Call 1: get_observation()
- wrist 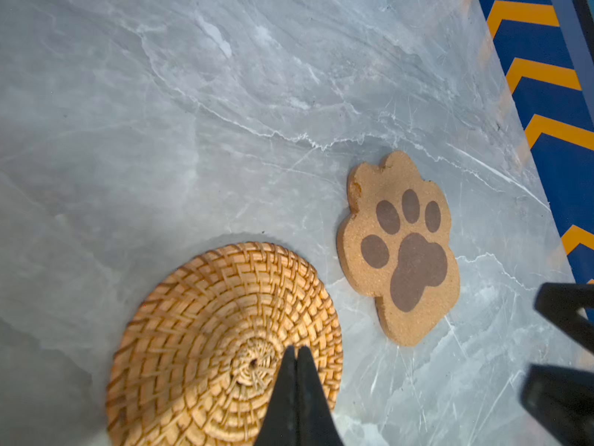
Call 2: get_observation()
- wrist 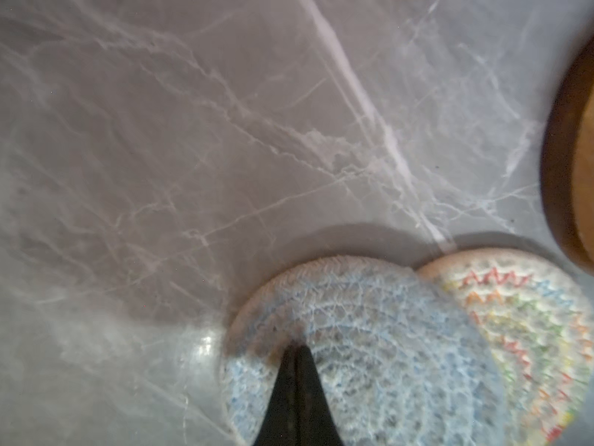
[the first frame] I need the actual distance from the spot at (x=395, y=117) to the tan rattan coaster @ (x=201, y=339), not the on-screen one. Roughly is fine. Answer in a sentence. The straight-line distance between the spot at (x=395, y=117) and the tan rattan coaster @ (x=201, y=339) is 200 millimetres.
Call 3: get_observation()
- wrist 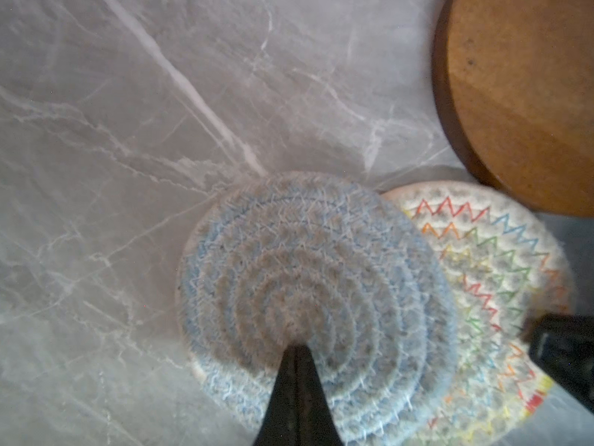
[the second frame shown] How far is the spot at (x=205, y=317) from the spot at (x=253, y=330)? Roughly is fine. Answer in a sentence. The actual distance between the spot at (x=205, y=317) and the spot at (x=253, y=330) is close to 21 millimetres.
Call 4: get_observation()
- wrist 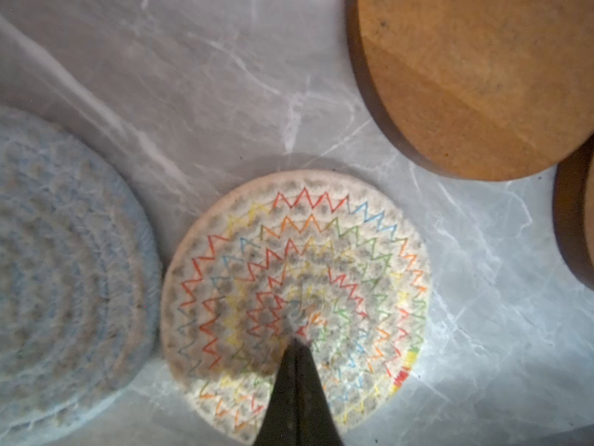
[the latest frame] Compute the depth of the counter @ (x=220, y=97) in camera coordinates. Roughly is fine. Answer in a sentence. The counter @ (x=220, y=97) appears at a camera distance of 84 millimetres.
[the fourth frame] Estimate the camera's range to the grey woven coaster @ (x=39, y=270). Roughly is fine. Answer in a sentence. The distance from the camera to the grey woven coaster @ (x=39, y=270) is 80 millimetres.
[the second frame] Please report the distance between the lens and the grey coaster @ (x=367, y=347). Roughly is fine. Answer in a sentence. By my estimate, the grey coaster @ (x=367, y=347) is 90 millimetres from the camera.
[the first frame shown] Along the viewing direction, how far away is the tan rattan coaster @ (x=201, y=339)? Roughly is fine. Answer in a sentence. The camera is separated from the tan rattan coaster @ (x=201, y=339) by 108 millimetres.
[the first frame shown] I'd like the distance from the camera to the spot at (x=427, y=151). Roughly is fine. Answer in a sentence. The depth of the spot at (x=427, y=151) is 217 millimetres.
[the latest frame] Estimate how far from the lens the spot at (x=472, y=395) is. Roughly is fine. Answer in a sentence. Measured from the camera, the spot at (x=472, y=395) is 122 millimetres away.
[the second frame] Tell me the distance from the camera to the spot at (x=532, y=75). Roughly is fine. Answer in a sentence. The camera is separated from the spot at (x=532, y=75) by 86 millimetres.
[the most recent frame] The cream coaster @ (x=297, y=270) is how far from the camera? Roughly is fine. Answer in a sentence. The cream coaster @ (x=297, y=270) has a depth from the camera of 92 millimetres.
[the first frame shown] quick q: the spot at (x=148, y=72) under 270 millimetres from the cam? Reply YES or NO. YES
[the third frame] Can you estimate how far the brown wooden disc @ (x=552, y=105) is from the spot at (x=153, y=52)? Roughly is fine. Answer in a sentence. The distance of the spot at (x=153, y=52) from the brown wooden disc @ (x=552, y=105) is about 148 millimetres.
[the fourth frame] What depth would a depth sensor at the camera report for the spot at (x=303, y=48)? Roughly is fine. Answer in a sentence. The spot at (x=303, y=48) has a depth from the camera of 85 millimetres.
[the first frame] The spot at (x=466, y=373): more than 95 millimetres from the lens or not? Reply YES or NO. YES
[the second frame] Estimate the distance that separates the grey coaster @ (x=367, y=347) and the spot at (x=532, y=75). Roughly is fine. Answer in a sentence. The grey coaster @ (x=367, y=347) and the spot at (x=532, y=75) sit about 106 millimetres from each other.
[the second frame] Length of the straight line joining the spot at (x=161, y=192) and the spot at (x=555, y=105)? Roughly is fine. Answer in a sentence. The segment joining the spot at (x=161, y=192) and the spot at (x=555, y=105) has a length of 141 millimetres.
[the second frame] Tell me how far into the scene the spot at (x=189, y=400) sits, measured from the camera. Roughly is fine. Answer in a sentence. Relative to the camera, the spot at (x=189, y=400) sits at a depth of 107 millimetres.
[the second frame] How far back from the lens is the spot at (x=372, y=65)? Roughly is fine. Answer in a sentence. In camera coordinates, the spot at (x=372, y=65) has a depth of 81 millimetres.
